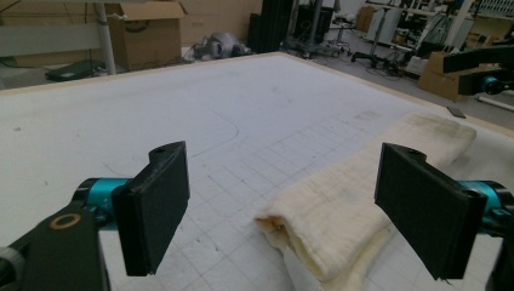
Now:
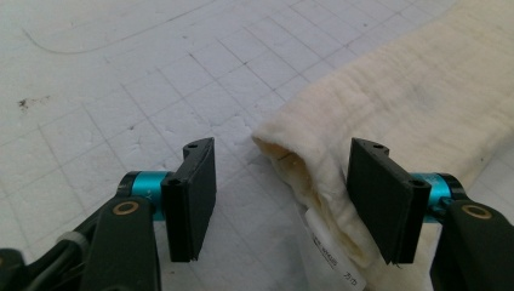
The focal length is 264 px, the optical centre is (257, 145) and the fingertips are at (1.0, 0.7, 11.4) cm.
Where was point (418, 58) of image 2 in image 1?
[343, 174]
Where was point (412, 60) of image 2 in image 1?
[340, 175]
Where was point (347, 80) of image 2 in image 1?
[304, 186]
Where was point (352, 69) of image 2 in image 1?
[306, 181]
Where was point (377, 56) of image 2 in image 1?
[320, 173]
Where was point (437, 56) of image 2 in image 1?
[353, 172]
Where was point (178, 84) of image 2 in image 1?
[203, 193]
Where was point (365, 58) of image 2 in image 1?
[314, 175]
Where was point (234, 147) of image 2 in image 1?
[240, 229]
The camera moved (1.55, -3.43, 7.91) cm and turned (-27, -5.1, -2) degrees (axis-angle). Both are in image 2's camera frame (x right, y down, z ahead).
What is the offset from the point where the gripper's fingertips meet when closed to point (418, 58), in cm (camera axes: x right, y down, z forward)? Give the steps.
Same point in image 1: (343, 174)
Lens distortion: small
Corrected for the turn = (343, 174) rotated by (27, 5.1, 2) degrees = (378, 48)
Shift in x = 378 - 418 = -40 px
Pixels from centre = 378 - 257 = 121 px
Depth = (focal length * move right - pixels from centre * move ahead) / shift = (264 * 1.55 - 121 * 7.91) / (-40) = (409.2 - 957.11) / (-40) = -547.91 / (-40) = 13.7 cm
Right of the camera: about 8.5 cm
Down from the camera: about -4.6 cm
From the fingertips = (right, down, depth) - fingertips = (8.5, -4.6, 13.7) - (1.0, 0.7, 11.4) = (7.5, -5.3, 2.3) cm
Is that point where the fingertips would close? no
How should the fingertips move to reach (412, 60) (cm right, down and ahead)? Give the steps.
Same point in image 1: (340, 175)
Lens distortion: small
Corrected for the turn = (340, 175) rotated by (27, 5.1, 2) degrees = (374, 49)
Shift in x = 374 - 412 = -38 px
Pixels from centre = 374 - 257 = 117 px
Depth = (focal length * move right - pixels from centre * move ahead) / shift = (264 * 1.55 - 117 * 7.91) / (-38) = (409.2 - 925.47) / (-38) = -516.27 / (-38) = 13.6 cm
Right of the camera: about 8.1 cm
Down from the camera: about -4.5 cm
From the fingertips = (right, down, depth) - fingertips = (8.1, -4.5, 13.6) - (1.0, 0.7, 11.4) = (7.1, -5.2, 2.2) cm
Is that point where the fingertips would close? no
